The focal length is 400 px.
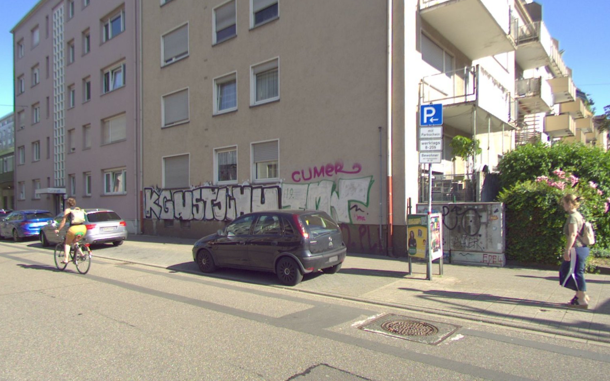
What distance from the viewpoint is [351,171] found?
11881 millimetres

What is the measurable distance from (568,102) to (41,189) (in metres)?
44.0

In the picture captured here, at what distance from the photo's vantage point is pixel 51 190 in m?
24.0

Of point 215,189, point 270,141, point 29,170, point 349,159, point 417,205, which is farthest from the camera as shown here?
point 29,170

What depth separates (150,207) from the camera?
18.5m

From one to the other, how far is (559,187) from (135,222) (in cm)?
1710

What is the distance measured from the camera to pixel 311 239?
746cm

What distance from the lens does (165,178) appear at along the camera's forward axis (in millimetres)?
17962

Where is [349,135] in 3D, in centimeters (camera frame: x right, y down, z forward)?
(129, -157, 1198)

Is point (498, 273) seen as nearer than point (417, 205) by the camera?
Yes

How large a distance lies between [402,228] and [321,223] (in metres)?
3.21

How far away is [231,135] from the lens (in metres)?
15.1

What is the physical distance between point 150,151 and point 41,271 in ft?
33.0

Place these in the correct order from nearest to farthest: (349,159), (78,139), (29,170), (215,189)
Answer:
1. (349,159)
2. (215,189)
3. (78,139)
4. (29,170)

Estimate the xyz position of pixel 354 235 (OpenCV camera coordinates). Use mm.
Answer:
(1439, 1284, 11813)

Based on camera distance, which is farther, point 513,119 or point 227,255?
point 513,119

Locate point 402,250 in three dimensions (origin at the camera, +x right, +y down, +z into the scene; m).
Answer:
(2.59, 1.57, 10.93)

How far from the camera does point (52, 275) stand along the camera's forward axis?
28.6 ft

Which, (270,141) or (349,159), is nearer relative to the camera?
(349,159)

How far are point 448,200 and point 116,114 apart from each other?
17218 millimetres

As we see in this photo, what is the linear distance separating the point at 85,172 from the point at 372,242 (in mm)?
18881

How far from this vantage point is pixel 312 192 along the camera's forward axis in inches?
502

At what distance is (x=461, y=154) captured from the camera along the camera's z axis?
1150 centimetres
